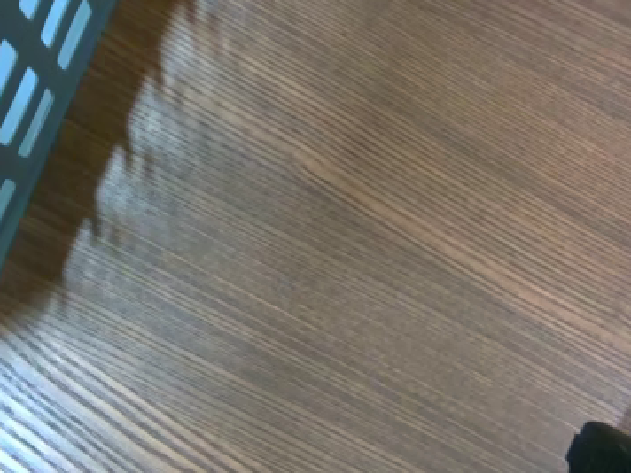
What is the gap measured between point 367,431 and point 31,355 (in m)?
0.154

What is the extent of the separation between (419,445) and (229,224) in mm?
130

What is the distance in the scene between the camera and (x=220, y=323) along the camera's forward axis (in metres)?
0.255

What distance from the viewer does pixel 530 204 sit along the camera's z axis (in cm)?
27.1

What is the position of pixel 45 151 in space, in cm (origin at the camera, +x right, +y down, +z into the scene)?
(-11.8, -3.7, 24.3)

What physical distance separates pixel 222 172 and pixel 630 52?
200 mm

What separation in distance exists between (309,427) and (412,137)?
0.139 meters

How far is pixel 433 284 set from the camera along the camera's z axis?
264mm

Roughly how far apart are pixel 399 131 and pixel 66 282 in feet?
0.544

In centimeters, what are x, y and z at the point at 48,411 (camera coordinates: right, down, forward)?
(-11.9, 7.8, 24.5)

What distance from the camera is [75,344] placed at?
0.816 feet

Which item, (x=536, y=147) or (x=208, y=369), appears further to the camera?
(x=536, y=147)

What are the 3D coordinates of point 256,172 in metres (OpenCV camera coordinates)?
(-0.027, -0.029, 0.262)

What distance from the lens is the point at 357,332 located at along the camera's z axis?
10.19 inches

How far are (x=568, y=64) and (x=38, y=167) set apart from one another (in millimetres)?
246

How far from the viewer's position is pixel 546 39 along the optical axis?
0.279 meters

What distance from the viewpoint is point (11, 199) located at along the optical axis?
0.745ft

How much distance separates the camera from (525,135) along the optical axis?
0.274m

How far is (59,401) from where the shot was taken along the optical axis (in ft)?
0.807

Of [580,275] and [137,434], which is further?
[580,275]

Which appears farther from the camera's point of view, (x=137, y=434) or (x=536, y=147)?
(x=536, y=147)
